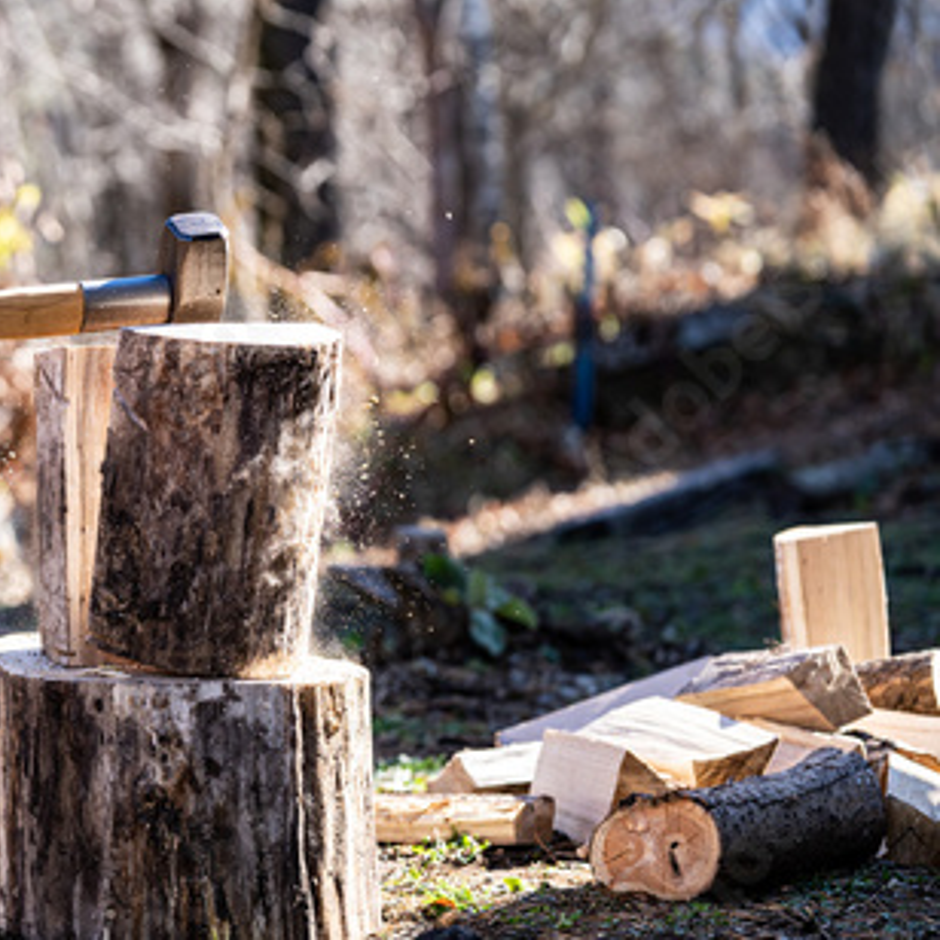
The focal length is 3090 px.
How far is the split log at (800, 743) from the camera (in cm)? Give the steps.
Endpoints: (763, 770), (867, 755)
True size ≈ 24.2 cm
Size in pixels = √((867 - 763)² + (770 - 755)²) = 105 px
Distance = focal length · true size / size in pixels = 3090 · 24.2 / 105 = 712.2 cm
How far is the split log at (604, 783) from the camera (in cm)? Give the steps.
Endpoints: (552, 828), (646, 764)
True size ≈ 25.6 cm
Size in pixels = √((646 - 552)² + (828 - 764)²) = 114 px
Distance = focal length · true size / size in pixels = 3090 · 25.6 / 114 = 693.9 cm
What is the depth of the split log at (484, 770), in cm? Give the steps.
Endpoints: (428, 781), (533, 779)
True size ≈ 25.7 cm
Size in pixels = √((533 - 428)² + (781 - 779)²) = 105 px
Distance = focal length · true size / size in pixels = 3090 · 25.7 / 105 = 756.3 cm
